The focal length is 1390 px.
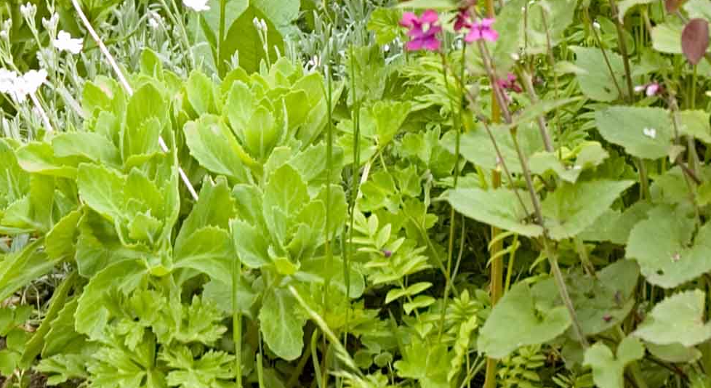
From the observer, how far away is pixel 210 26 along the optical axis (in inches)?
119

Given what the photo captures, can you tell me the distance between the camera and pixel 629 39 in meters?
2.34

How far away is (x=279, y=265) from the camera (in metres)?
2.02

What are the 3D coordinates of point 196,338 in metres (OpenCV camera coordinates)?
(-0.24, 0.21, 2.06)

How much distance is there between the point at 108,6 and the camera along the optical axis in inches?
122

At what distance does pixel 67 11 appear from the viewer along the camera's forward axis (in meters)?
3.11

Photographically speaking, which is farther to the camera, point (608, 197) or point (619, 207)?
point (619, 207)

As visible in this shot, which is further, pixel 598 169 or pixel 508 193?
pixel 598 169

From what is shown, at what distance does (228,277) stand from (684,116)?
74 cm

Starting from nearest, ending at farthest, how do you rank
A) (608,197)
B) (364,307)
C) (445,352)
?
(608,197) → (445,352) → (364,307)

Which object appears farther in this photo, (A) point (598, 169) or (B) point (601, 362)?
(A) point (598, 169)

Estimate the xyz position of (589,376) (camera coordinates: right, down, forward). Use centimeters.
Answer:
(34, 26, 206)

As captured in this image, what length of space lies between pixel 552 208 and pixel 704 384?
12.1 inches

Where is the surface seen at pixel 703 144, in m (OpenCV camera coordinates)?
(0.57, -0.08, 2.34)

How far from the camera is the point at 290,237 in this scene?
6.95 ft

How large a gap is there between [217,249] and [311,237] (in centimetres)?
14

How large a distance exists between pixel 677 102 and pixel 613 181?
0.30m

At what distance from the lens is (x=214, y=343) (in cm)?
222

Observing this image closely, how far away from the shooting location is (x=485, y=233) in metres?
2.49

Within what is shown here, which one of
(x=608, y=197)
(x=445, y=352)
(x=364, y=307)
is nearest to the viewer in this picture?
(x=608, y=197)

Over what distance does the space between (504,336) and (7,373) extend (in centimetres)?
92

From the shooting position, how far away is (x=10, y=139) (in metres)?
2.53

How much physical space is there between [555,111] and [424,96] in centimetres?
36
